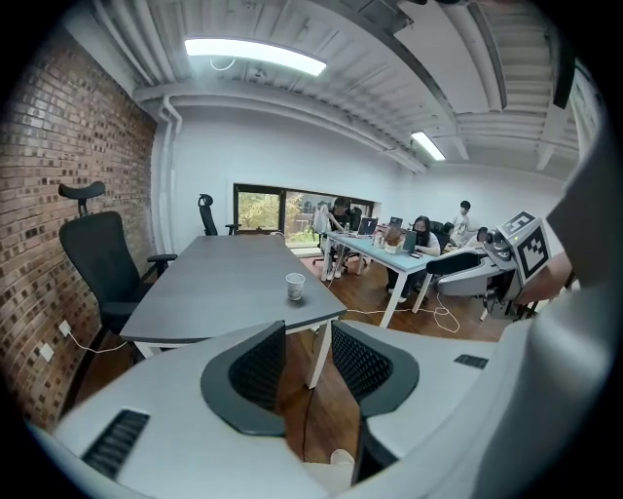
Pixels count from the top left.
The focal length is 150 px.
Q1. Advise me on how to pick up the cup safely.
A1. Grip it gently around the sides and keep it upright, so it isn't crushed and nothing inside spills.

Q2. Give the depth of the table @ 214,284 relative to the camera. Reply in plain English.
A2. The distance between the camera and the table @ 214,284 comes out to 55 cm.

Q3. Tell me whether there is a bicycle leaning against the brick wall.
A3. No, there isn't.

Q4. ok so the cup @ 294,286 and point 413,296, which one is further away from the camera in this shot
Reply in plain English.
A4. Of the cup @ 294,286 and point 413,296, the more remote from the camera is point 413,296.

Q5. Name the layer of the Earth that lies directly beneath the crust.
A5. The mantle

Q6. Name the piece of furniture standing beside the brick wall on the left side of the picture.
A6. A black office chair with a headrest

